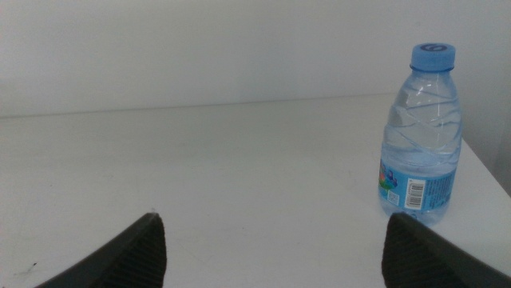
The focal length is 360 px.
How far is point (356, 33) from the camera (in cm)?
56.7
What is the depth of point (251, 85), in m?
0.627
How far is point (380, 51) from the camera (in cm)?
57.9
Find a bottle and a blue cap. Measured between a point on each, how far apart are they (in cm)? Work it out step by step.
Bottle: pixel (421, 143), depth: about 29.7 cm
Blue cap: pixel (432, 54), depth: about 27.1 cm
Gap across the image: about 6.6 cm
Depth gap = 29.7 - 27.1 = 2.6 cm
Distance = sqrt(gap across the image^2 + depth gap^2) = sqrt(6.6^2 + 2.6^2) = 7.1 cm
